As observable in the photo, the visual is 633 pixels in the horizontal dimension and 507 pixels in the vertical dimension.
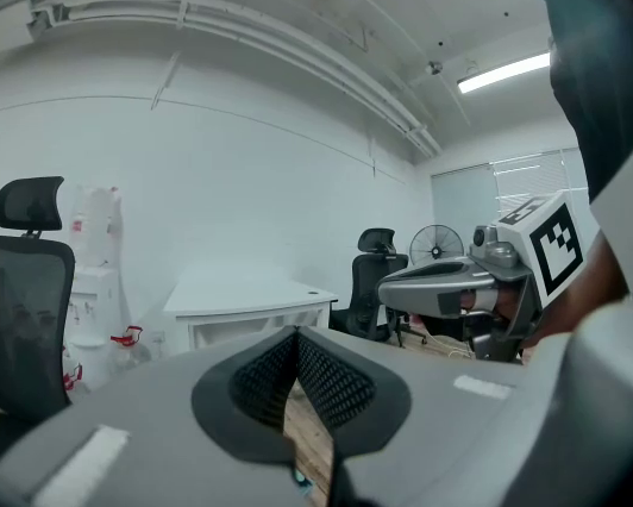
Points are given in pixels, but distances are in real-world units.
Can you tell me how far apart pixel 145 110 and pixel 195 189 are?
0.773 metres

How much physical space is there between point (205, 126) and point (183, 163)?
348 millimetres

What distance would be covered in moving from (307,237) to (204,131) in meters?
1.204

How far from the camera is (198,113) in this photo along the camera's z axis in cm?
95.9

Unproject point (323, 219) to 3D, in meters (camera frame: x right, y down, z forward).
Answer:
(0.064, -0.317, 1.667)

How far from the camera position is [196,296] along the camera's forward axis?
0.751 metres

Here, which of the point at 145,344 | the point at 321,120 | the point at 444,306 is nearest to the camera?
the point at 444,306

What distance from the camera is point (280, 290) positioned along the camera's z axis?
1048mm

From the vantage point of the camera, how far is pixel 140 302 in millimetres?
840

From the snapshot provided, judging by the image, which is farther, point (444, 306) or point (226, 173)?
point (226, 173)

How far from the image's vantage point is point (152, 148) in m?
0.811

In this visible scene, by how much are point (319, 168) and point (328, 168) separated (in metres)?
0.125

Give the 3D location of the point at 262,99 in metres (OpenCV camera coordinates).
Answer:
(-0.450, -1.389, 1.251)

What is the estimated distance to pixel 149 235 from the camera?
866 mm

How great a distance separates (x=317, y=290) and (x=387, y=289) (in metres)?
0.979

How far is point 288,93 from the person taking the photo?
1405mm

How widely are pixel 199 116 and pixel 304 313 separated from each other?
1.852 meters

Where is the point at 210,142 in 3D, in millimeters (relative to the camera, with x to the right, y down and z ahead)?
(-767, -824, 1044)

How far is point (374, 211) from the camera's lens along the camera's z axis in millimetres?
2110

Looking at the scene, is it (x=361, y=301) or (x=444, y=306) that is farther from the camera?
(x=361, y=301)

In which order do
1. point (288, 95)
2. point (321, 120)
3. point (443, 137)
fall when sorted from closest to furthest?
point (288, 95), point (321, 120), point (443, 137)

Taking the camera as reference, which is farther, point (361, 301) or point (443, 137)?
point (443, 137)

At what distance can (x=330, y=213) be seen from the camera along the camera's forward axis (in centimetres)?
171.5
